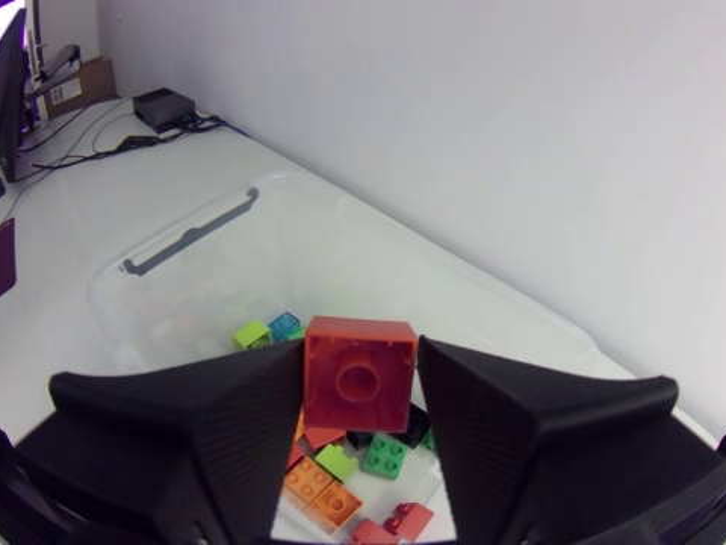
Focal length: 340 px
Q: The red brick at [360, 368] is it farther from camera than the spot at [321, 276]? Answer yes or no.
A: no
Q: How far off is the red brick at [360, 368] from the spot at [331, 82] in cm?
A: 49.6cm
Q: Depth estimate for the spot at [524, 88], please. (Unit: cm)
A: 31.3cm
Q: How far is the spot at [245, 433] from where the picture was taken in cm?
A: 7.1cm
Q: What's the z-distance of the spot at [331, 82] from the camera in cm?
A: 48.6cm
Q: What's the z-distance of the spot at [363, 177] from the camera in cm?
A: 55.4cm
Q: the depth at the spot at [235, 80] in cm?
A: 64.8cm
Q: What's the length of the vector from the spot at [524, 88] to the spot at [235, 80] in cm?
A: 61.8cm
